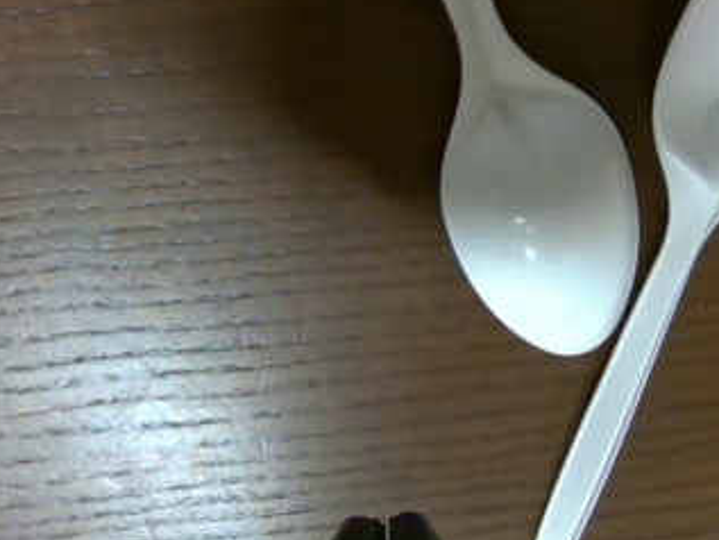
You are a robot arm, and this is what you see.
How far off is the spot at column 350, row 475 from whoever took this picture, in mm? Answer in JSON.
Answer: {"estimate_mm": 162}
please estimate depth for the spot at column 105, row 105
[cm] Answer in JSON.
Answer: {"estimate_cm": 13.1}
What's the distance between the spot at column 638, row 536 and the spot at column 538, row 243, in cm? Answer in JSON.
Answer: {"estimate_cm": 8.4}
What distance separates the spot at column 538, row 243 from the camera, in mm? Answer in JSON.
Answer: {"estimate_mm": 146}
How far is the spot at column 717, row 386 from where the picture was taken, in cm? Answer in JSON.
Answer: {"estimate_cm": 16.5}
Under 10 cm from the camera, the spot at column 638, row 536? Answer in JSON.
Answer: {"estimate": false}
